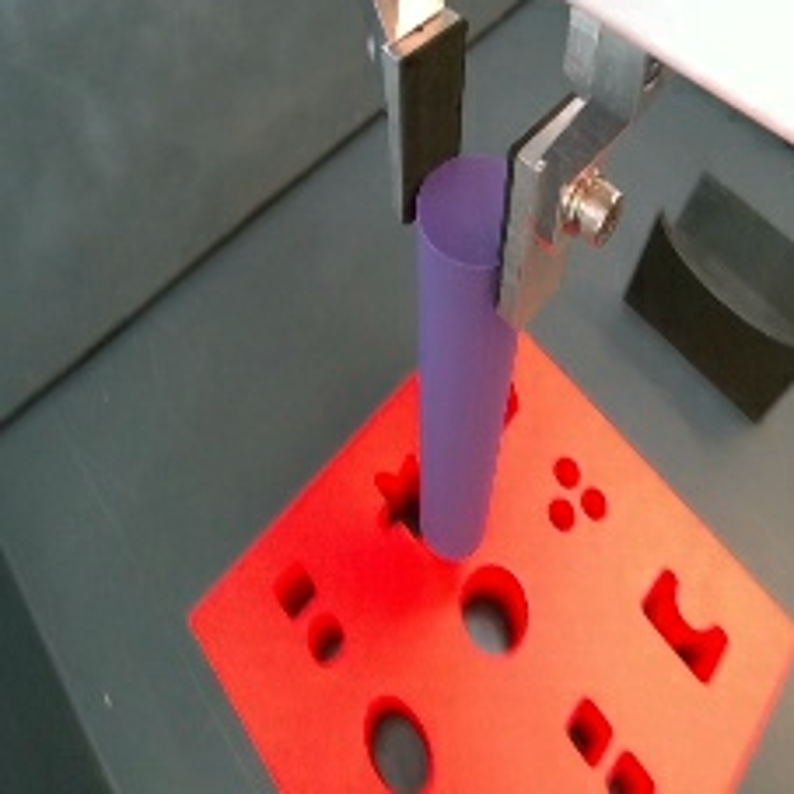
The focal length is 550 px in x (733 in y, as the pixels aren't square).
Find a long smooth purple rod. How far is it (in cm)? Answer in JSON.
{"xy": [466, 351], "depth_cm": 17.3}
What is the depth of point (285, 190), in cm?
46.4
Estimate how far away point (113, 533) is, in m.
0.342
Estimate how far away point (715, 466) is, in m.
0.377
